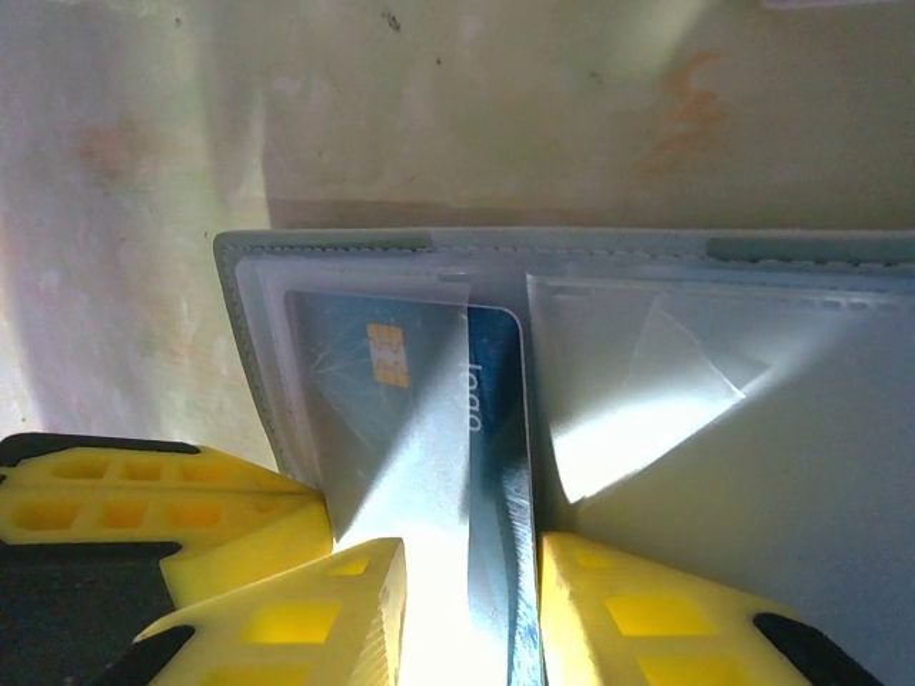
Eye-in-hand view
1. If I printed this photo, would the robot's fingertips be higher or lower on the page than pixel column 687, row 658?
higher
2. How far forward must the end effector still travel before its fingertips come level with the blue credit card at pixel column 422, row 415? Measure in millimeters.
14 mm
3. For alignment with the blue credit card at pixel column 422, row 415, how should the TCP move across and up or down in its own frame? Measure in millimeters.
9 mm left / 20 mm up
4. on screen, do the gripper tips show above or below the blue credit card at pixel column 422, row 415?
below
